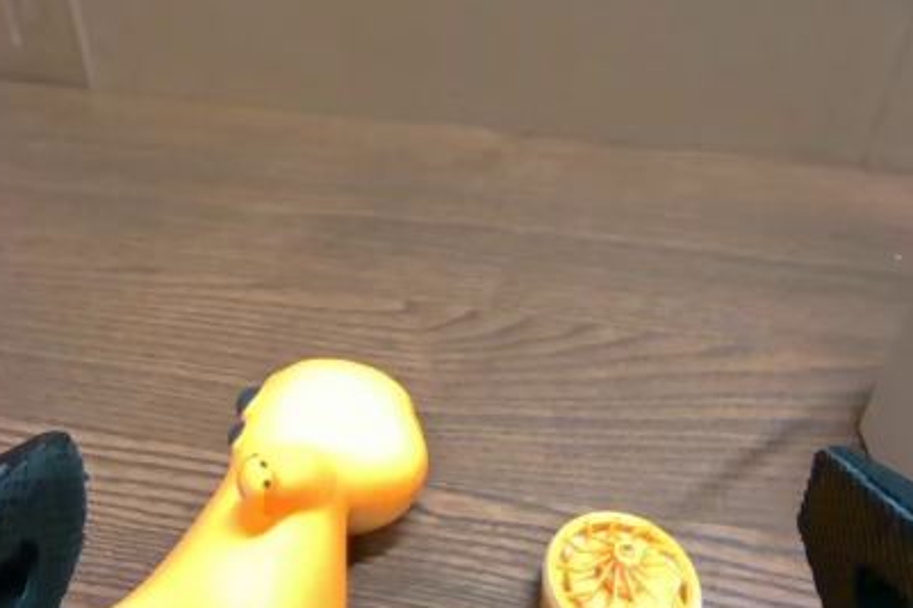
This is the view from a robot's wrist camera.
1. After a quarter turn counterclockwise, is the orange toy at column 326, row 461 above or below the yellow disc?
Below.
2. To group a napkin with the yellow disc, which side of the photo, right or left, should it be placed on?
Right.
